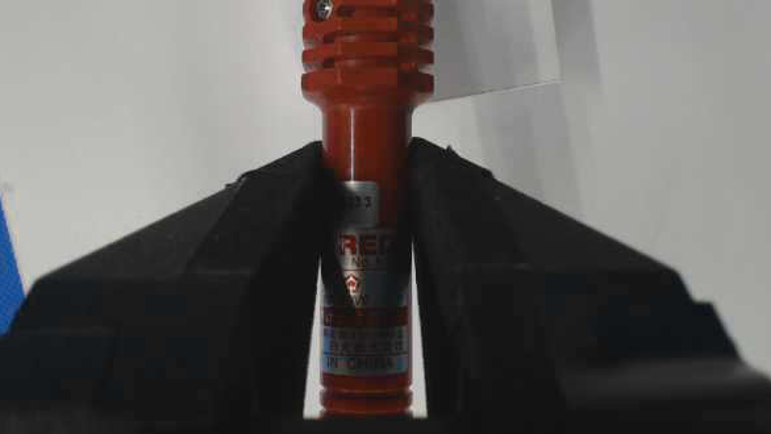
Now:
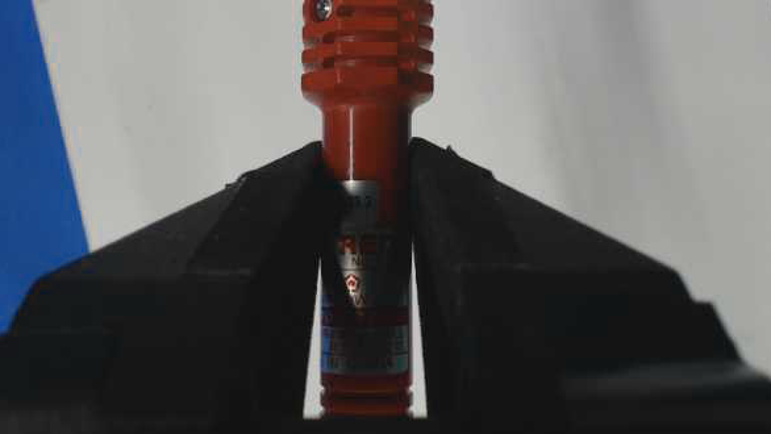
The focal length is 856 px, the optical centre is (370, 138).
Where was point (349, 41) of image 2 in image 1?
moved
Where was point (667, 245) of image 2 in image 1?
out of view
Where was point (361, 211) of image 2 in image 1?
moved
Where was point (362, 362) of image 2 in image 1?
moved
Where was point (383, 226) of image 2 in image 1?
moved
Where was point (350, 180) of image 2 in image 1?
moved
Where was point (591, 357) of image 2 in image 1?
on the gripper
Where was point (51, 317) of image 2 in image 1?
on the gripper
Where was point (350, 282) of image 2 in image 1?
moved
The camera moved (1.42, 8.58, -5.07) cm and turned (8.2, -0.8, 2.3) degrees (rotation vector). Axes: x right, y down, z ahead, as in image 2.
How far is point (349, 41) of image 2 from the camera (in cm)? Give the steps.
Same point in image 1: it moved, so can't triangulate
Estimated depth: about 14.9 cm
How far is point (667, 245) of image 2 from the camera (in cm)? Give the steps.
Same point in image 1: out of view, so can't triangulate
Estimated depth: about 25.9 cm
